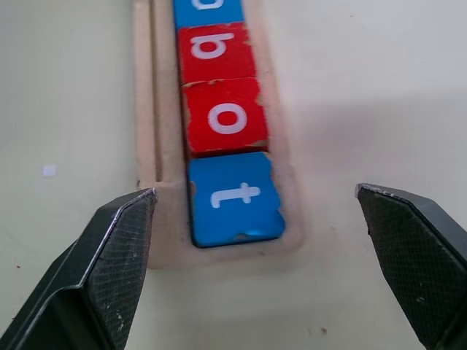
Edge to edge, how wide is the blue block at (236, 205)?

29 millimeters

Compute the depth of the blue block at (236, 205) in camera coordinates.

96 millimeters

